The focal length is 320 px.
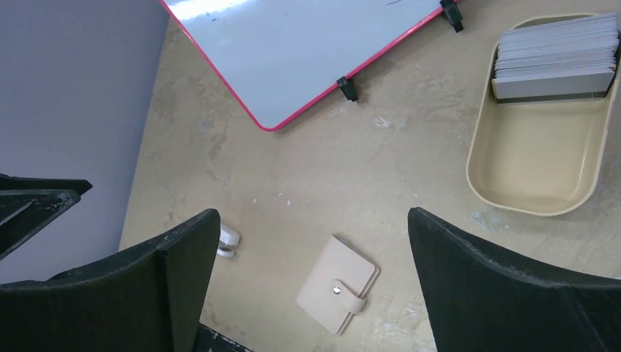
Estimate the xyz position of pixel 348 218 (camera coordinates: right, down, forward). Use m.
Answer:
(0.043, 0.050, 0.426)

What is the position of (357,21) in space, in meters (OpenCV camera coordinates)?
(0.052, -0.201, 0.398)

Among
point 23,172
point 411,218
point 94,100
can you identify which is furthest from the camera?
point 94,100

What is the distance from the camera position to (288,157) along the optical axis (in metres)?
0.50

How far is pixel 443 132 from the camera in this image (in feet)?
1.24

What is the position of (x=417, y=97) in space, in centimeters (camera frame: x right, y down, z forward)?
(12.8, -10.7, 40.1)

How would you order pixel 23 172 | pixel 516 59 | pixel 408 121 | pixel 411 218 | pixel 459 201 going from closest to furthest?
pixel 411 218 → pixel 516 59 → pixel 459 201 → pixel 408 121 → pixel 23 172

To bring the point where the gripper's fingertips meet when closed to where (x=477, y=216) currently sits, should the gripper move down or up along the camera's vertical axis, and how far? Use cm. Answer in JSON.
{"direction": "down", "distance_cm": 2.3}

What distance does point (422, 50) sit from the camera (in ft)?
1.34

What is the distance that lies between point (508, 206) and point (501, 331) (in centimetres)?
29.7

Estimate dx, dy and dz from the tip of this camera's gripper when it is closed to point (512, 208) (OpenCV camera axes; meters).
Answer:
(0.187, 0.010, 0.149)

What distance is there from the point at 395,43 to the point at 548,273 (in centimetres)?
38.1

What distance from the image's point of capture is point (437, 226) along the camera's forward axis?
0.12 metres

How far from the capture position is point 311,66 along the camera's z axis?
0.44m

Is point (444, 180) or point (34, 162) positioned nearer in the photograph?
point (444, 180)

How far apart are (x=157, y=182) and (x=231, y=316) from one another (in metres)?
0.35

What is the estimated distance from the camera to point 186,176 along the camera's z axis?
2.097 feet

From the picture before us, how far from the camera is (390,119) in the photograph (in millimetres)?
417

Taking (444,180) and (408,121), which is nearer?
(444,180)

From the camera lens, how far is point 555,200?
308mm

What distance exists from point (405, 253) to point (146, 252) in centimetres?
33.3

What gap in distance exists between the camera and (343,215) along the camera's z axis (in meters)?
0.43

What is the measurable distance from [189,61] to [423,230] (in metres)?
0.72

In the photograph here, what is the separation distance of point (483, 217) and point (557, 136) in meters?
0.11

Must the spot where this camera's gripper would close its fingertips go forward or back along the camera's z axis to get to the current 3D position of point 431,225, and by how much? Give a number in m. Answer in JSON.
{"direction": "back", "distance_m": 0.030}

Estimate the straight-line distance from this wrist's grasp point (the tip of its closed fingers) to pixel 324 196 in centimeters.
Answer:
30.4

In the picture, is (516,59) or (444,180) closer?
(516,59)
